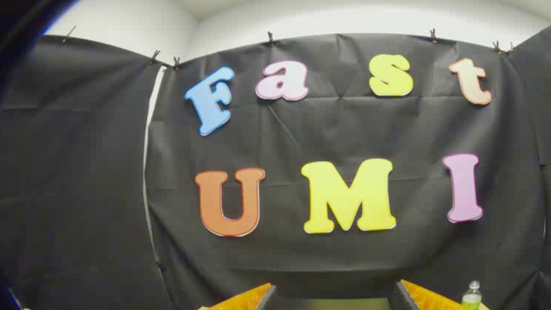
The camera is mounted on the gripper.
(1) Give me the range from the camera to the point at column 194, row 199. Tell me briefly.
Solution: The range from the camera to the point at column 194, row 199 is 1.01 m.
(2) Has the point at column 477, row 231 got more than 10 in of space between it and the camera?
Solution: yes
